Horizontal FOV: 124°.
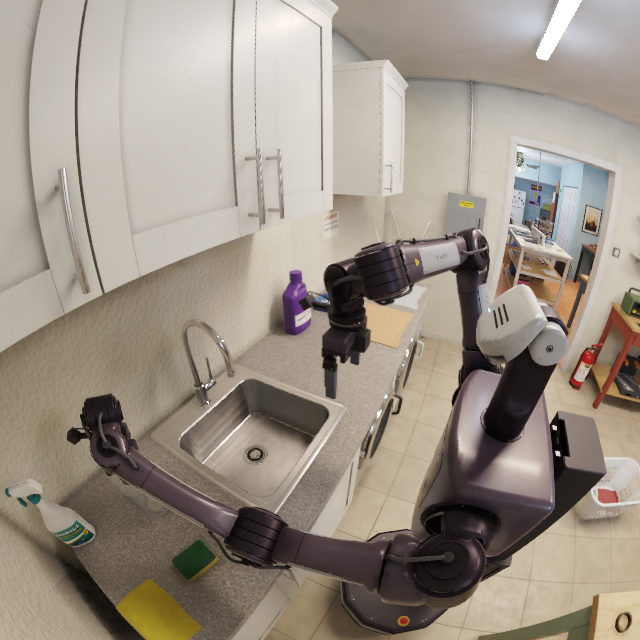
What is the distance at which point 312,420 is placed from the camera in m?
1.037

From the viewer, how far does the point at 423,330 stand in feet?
9.922

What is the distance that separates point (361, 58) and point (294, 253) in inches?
63.20

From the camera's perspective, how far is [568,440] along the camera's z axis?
33.2 cm

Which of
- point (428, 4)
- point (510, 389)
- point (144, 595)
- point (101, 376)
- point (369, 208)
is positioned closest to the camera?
point (510, 389)

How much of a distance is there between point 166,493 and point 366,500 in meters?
1.460

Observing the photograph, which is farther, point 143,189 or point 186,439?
point 186,439

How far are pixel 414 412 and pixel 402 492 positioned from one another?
70.6 cm

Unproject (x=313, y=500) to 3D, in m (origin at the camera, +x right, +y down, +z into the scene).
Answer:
(-0.017, 0.466, 0.669)

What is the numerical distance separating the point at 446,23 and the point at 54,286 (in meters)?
1.945

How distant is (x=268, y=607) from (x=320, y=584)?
1.790 ft

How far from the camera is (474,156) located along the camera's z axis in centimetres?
203.7

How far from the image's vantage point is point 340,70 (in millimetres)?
1190

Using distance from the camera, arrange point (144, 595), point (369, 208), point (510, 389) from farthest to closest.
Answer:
point (369, 208)
point (144, 595)
point (510, 389)

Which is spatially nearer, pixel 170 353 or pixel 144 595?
pixel 144 595

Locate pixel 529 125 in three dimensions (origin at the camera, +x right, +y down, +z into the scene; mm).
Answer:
(1748, -1623, 1657)

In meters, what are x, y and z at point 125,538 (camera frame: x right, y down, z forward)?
(-0.503, 0.565, 0.500)

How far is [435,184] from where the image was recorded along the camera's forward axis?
2.323 meters

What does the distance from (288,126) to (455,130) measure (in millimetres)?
2151

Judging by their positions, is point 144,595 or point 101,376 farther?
point 101,376

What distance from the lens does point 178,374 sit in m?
0.942

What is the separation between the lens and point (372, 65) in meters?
1.110

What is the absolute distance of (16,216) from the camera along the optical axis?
0.709 ft
